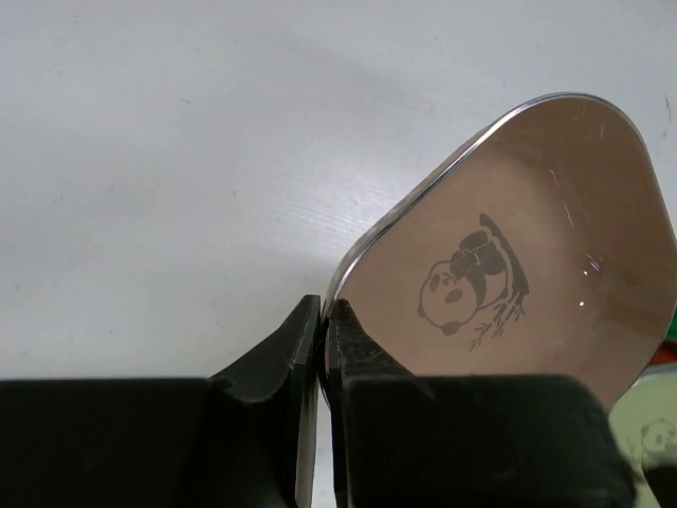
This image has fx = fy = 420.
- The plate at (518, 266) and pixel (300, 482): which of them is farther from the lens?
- The plate at (518, 266) is farther.
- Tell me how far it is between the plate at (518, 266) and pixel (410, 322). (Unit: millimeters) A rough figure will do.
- Roughly 52 millimeters.
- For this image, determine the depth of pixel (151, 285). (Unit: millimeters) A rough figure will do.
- Estimated at 302 millimeters.
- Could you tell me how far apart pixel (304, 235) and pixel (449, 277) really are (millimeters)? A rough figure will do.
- About 179 millimeters, straight-line.
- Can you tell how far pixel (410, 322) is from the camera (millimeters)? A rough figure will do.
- It's about 165 millimeters away.
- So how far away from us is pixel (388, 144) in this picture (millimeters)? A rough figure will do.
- I'd estimate 348 millimeters.
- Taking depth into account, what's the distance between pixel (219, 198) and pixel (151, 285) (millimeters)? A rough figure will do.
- 81 millimeters or so.
